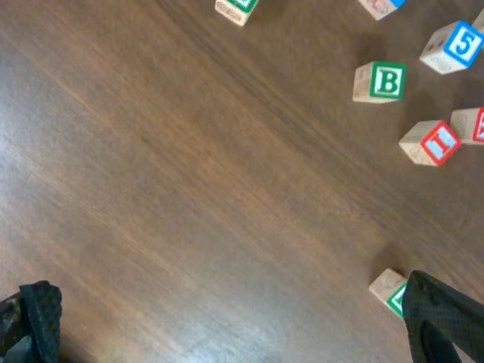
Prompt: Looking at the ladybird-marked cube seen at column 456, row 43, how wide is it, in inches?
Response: approx. 1.7 inches

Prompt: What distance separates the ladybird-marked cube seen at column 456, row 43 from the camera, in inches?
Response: approx. 11.0 inches

